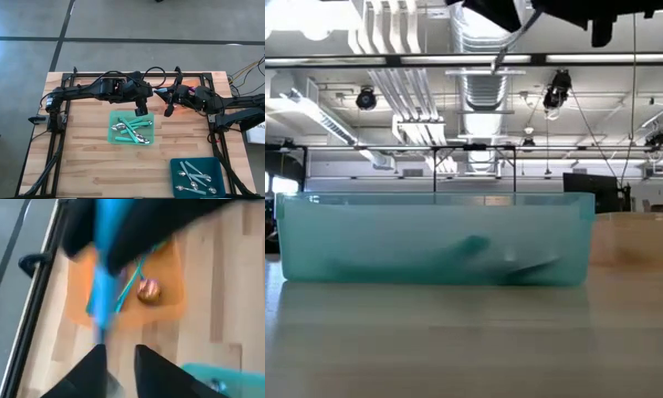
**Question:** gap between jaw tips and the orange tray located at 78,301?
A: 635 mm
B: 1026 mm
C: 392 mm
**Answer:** C

